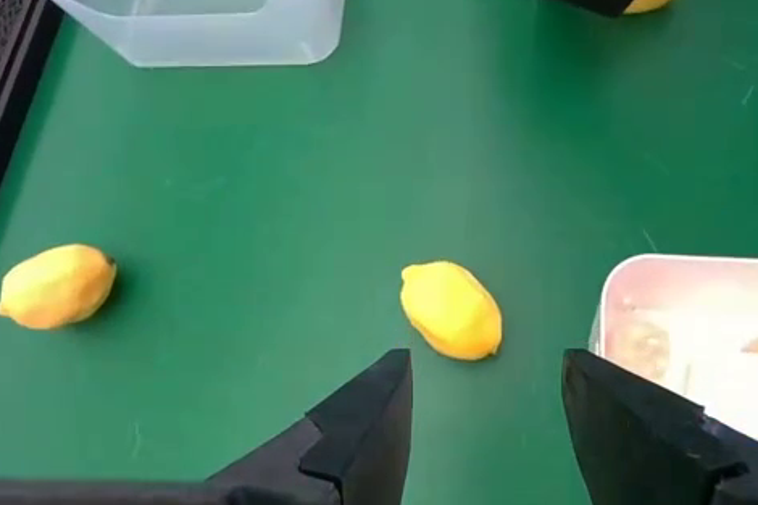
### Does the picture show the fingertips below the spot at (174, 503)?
no

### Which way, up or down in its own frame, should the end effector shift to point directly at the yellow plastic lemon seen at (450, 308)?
down

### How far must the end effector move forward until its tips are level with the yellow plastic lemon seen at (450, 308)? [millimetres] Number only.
177

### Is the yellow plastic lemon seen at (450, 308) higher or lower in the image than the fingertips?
higher

